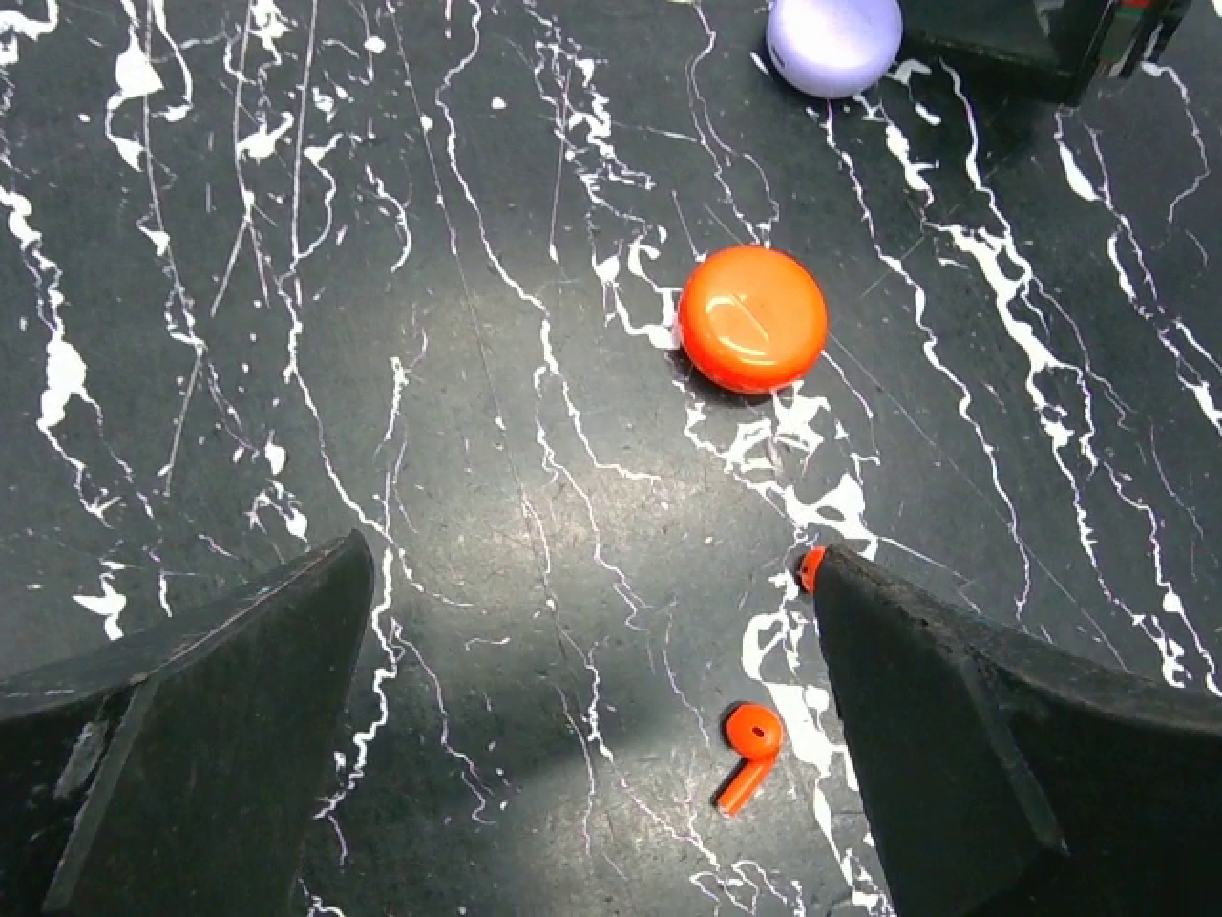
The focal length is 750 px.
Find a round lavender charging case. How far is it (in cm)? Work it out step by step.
Pixel: (833, 48)
Endpoints: (770, 49), (898, 49)
Size in the image = 898 - 770 = 128 px
True size ≈ 4.6 cm
Distance from the camera = focal length * true size / size in the image = 750 * 4.6 / 128 = 27.0 cm
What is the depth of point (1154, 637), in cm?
25.3
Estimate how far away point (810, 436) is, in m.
0.253
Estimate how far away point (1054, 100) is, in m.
0.281
